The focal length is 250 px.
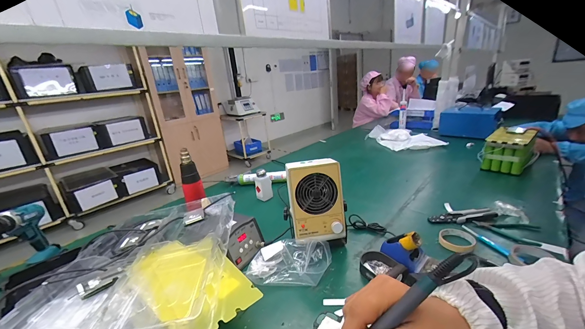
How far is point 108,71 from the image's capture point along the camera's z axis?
79.30 inches

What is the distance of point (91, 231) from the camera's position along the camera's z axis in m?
2.220

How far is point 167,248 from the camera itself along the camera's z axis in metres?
0.588

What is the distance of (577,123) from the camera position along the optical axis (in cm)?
125.6

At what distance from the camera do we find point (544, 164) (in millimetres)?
1119

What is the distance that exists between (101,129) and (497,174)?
270.6 centimetres

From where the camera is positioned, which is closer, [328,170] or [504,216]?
[328,170]

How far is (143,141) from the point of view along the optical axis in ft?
7.932

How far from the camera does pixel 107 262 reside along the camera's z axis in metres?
0.566

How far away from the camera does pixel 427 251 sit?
2.093 feet

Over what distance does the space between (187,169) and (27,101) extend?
187.3 cm

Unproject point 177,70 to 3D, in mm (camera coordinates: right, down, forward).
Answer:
(-1129, -924, 2443)

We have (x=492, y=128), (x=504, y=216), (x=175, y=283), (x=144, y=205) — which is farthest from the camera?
(x=144, y=205)

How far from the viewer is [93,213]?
2220mm

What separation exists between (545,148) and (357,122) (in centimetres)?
148.7

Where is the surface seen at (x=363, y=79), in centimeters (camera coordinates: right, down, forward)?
(64.6, -77.8, 226.6)

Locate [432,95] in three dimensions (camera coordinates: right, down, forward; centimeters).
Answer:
(122.8, -60.9, 217.6)

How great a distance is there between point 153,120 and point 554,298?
9.135ft

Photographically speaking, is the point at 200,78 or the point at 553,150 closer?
the point at 553,150

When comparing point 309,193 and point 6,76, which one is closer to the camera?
point 309,193

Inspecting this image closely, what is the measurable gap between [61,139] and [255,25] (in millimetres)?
2273

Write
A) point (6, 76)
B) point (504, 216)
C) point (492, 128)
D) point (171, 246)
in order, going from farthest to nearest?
point (6, 76) → point (492, 128) → point (504, 216) → point (171, 246)

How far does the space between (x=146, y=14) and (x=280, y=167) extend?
105.8 centimetres
